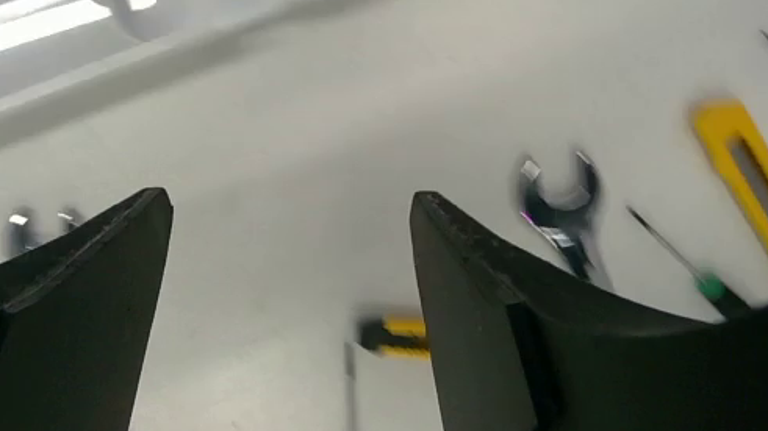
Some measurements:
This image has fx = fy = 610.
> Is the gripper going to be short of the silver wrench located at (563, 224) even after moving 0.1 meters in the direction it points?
no
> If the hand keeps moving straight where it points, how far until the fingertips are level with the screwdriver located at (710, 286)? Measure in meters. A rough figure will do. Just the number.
0.04
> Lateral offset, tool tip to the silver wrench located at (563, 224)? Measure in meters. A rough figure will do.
0.11 right
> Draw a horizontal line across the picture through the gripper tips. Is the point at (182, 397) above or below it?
below
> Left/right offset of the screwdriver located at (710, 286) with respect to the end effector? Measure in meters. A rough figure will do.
0.18 right
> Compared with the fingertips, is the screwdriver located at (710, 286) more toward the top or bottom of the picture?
bottom
